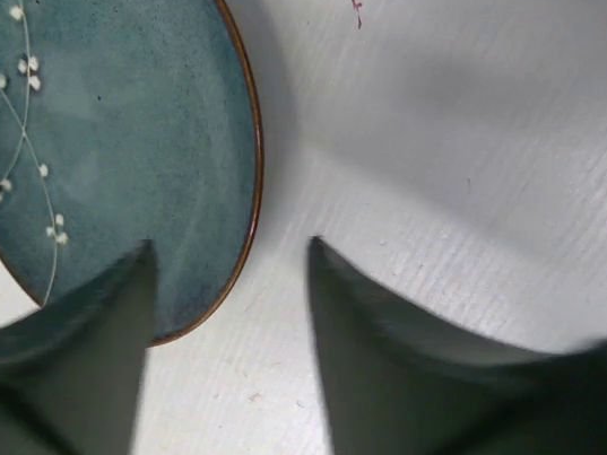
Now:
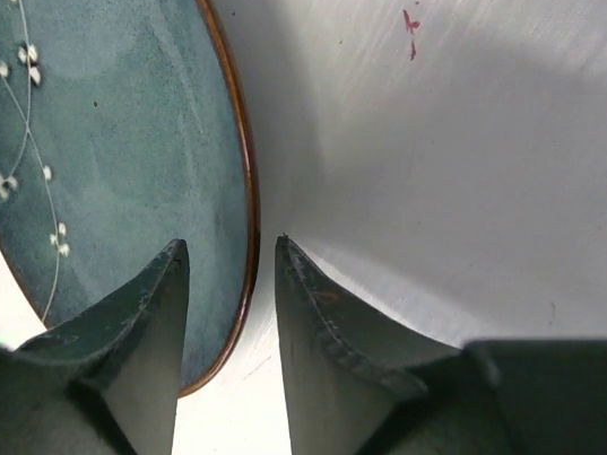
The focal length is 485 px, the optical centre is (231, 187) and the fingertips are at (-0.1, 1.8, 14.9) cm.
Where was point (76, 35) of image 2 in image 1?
[80, 42]
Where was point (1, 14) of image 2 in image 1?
[4, 31]
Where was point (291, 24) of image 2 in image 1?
[269, 11]
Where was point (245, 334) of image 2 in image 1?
[246, 272]
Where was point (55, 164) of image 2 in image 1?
[53, 161]
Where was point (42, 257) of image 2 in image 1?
[39, 250]
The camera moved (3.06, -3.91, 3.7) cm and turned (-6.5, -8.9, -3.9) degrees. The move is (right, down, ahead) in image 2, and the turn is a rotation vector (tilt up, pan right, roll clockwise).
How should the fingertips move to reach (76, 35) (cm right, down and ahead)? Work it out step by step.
Match in image 1: (80, 42)
Lens distortion: small
Without the rotation = (80, 42) rotated by (6.5, 8.9, 3.9) degrees = (167, -22)
Parallax in x = 167 - 76 = 91 px
Pixels from centre = 167 - 231 = -64 px
Depth = (focal length × move right - pixels from centre × move ahead) / parallax = (485 × 3.06 - (-64) × 3.7) / 91 = (1484.1 - (-236.8)) / 91 = 1720.9 / 91 = 18.9 cm
Right of the camera = (x - centre x) × depth / focal length = (76 - 231) × 18.9 / 485 = -6.0 cm
Down from the camera = (y - centre y) × depth / focal length = (35 - 187) × 18.9 / 485 = -5.9 cm
From the fingertips = (right, down, depth) - fingertips = (-6.0, -5.9, 18.9) - (-0.1, 1.8, 14.9) = (-5.9, -7.7, 4.0) cm
If I closed now, would that point be between the fingertips? no
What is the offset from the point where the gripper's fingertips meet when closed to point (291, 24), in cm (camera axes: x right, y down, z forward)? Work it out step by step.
Match in image 1: (269, 11)
Lens distortion: small
Without the rotation = (269, 11) rotated by (6.5, 8.9, 3.9) degrees = (365, -54)
Parallax in y = -54 - 24 = -78 px
Pixels from centre = -54 - 187 = -241 px
Depth = (focal length × move down - pixels from centre × move ahead) / parallax = (485 × (-3.91) - (-241) × 3.7) / (-78) = (-1896.35 - (-891.7)) / (-78) = -1004.65 / (-78) = 12.9 cm
Right of the camera = (x - centre x) × depth / focal length = (291 - 231) × 12.9 / 485 = 1.6 cm
Down from the camera = (y - centre y) × depth / focal length = (24 - 187) × 12.9 / 485 = -4.3 cm
From the fingertips = (right, down, depth) - fingertips = (1.6, -4.3, 12.9) - (-0.1, 1.8, 14.9) = (1.7, -6.1, -2.0) cm
If I closed now, would that point be between the fingertips? no
